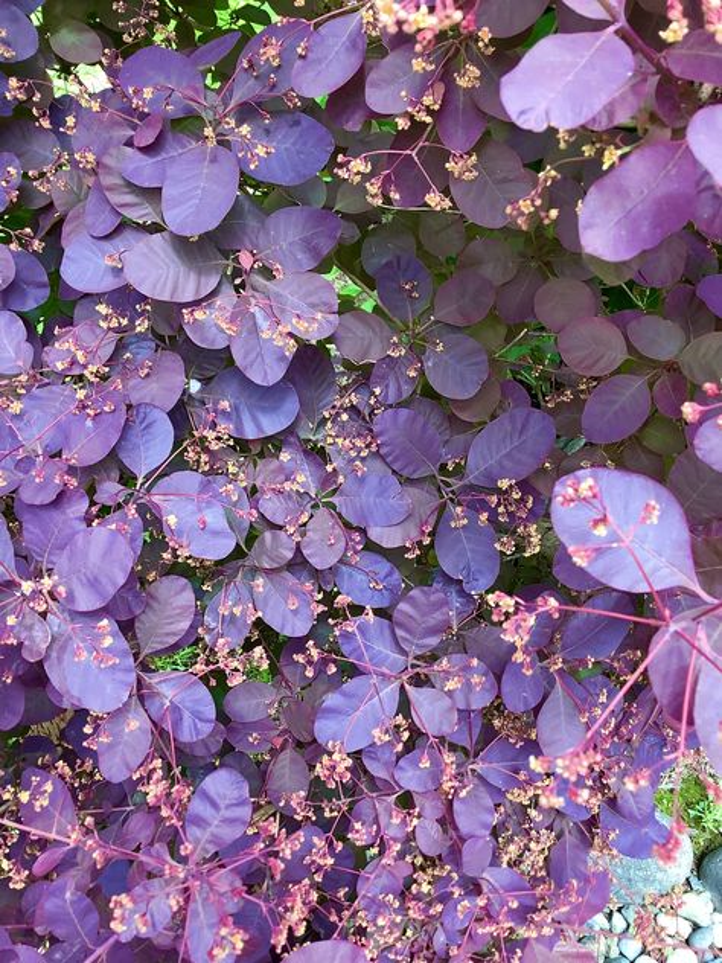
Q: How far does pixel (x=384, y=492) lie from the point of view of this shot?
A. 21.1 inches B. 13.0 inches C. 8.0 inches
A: A. 21.1 inches
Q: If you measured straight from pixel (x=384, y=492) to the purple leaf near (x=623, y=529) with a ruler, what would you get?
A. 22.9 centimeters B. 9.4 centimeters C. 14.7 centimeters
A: C. 14.7 centimeters
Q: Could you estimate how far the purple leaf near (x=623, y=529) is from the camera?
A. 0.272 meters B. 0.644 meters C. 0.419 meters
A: C. 0.419 meters
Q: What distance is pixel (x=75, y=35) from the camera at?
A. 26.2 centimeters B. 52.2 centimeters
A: B. 52.2 centimeters
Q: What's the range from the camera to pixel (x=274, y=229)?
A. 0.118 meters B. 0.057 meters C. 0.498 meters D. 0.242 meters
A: C. 0.498 meters
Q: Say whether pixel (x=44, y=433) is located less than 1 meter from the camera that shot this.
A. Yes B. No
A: A. Yes
